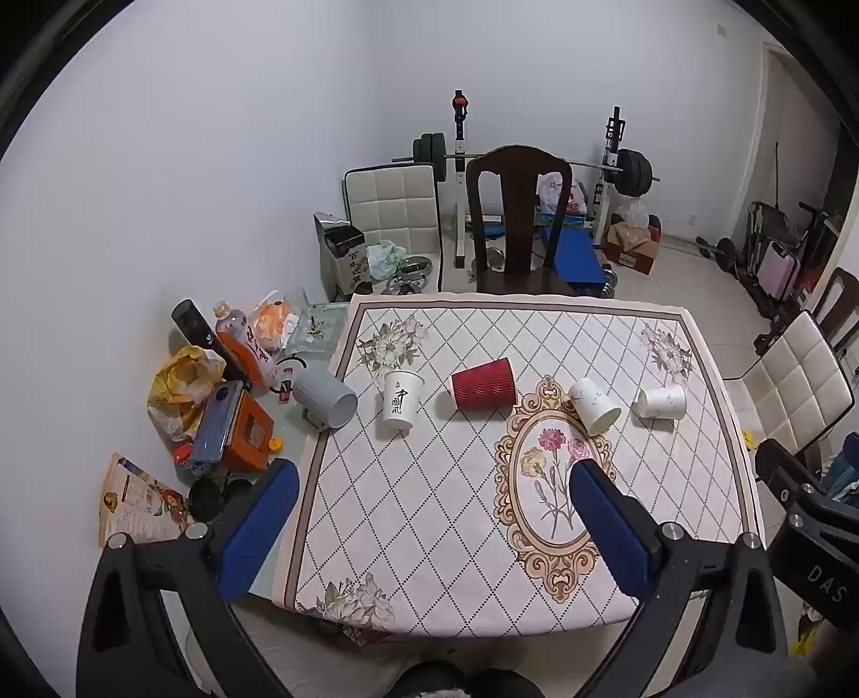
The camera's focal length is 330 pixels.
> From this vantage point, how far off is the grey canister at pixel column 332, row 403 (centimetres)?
52.9 centimetres
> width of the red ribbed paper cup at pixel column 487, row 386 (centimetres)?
10.2 centimetres
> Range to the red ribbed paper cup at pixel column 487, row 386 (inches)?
20.9 inches
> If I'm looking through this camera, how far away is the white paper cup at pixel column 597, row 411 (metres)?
0.487 metres
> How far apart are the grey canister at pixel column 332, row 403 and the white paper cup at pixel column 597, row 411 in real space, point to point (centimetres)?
43.8 centimetres
